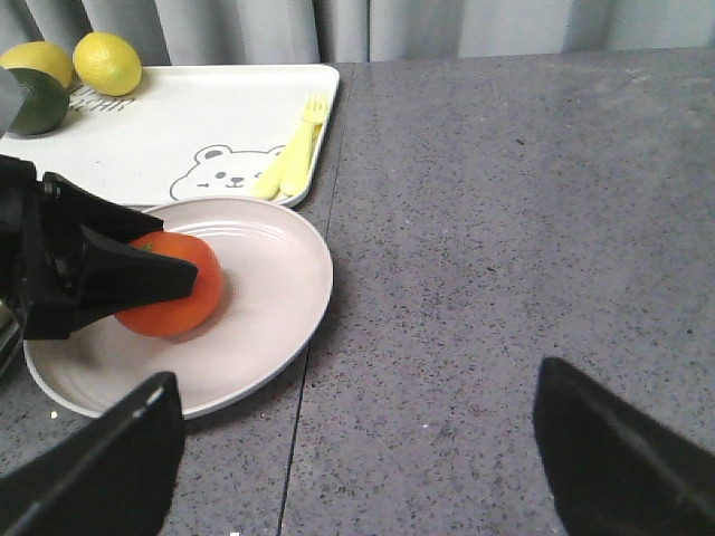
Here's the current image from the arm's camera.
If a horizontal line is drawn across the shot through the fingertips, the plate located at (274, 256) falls above it.
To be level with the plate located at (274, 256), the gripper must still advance 29cm.
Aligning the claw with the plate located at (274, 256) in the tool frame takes 7cm left and 8cm down.
